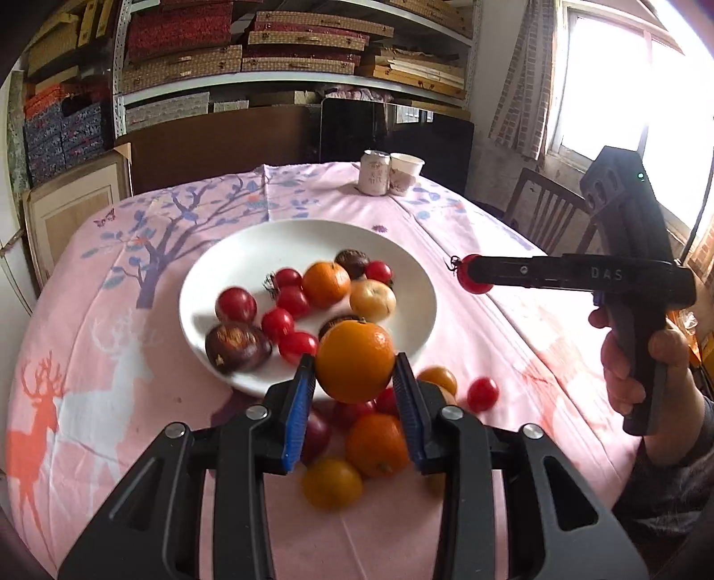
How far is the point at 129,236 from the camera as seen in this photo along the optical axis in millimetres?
354

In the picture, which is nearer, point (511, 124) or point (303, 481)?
point (303, 481)

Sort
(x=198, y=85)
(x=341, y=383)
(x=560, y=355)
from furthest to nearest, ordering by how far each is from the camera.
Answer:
(x=198, y=85) → (x=560, y=355) → (x=341, y=383)

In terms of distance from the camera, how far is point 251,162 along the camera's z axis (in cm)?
105.8

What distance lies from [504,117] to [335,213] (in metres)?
1.439

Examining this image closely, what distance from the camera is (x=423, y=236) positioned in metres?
0.431

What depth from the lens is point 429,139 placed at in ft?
4.198

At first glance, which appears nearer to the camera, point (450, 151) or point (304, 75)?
point (304, 75)

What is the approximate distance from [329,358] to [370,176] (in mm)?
497

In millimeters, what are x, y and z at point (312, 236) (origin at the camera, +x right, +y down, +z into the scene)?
(-54, -75, 354)

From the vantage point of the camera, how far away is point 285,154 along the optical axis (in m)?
1.107

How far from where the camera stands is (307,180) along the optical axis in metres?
0.572

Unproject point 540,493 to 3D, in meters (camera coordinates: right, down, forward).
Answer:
(0.045, 0.048, 0.041)

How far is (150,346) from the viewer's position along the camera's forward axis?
8.38 inches

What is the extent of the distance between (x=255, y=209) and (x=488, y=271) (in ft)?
1.353

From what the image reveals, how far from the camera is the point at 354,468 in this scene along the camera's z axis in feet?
0.478

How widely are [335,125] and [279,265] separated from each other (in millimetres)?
1020

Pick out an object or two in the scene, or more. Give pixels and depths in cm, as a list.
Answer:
- paper cup (404, 173): 53.2 cm
- white plate (232, 263): 29.5 cm
- wooden chair (549, 214): 77.6 cm
- drink can (374, 173): 51.9 cm
